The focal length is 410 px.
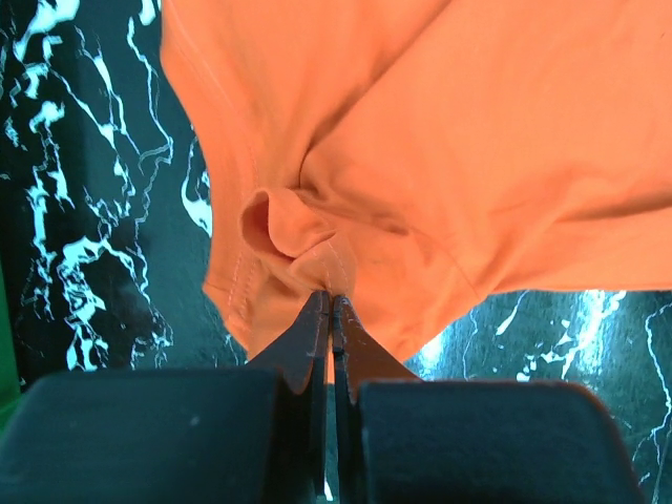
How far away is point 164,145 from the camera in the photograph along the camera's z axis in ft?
0.727

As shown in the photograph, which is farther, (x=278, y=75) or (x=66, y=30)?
(x=66, y=30)

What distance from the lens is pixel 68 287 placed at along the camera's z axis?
241 millimetres

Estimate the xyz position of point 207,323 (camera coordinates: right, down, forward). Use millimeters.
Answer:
(-76, 40, 239)

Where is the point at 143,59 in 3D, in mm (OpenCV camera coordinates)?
(-103, -104, 214)

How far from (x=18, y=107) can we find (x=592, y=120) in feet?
0.984

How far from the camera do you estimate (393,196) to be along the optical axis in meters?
0.199

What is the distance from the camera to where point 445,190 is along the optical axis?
0.650 ft

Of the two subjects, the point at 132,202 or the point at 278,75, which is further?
the point at 132,202

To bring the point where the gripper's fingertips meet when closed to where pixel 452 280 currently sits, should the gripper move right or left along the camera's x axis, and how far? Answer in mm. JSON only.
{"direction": "right", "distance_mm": 59}

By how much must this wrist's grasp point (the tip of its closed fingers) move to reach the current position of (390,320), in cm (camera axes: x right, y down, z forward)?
(2.8, 1.3, 5.7)

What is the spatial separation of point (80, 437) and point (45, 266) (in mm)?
259

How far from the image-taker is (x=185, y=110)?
0.652ft

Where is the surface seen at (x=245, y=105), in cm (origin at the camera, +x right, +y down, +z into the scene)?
(-4.4, -7.2, 19.6)

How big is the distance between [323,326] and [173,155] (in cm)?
15.9

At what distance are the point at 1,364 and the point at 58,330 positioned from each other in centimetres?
3.5

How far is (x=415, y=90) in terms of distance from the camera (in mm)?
187

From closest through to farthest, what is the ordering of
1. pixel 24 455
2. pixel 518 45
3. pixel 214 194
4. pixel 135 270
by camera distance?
pixel 24 455, pixel 518 45, pixel 214 194, pixel 135 270

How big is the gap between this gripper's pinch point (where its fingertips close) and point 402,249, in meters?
0.065

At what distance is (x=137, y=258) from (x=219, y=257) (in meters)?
0.053

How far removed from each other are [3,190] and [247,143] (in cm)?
15.2

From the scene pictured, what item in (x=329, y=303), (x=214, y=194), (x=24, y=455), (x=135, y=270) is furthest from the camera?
(x=135, y=270)

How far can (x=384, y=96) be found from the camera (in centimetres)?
18.9

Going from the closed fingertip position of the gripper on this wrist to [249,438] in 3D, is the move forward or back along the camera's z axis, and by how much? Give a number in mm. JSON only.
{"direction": "back", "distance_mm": 117}

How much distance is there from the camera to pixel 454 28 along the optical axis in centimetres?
18.0

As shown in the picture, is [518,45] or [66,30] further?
[66,30]

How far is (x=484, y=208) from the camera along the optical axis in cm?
20.1
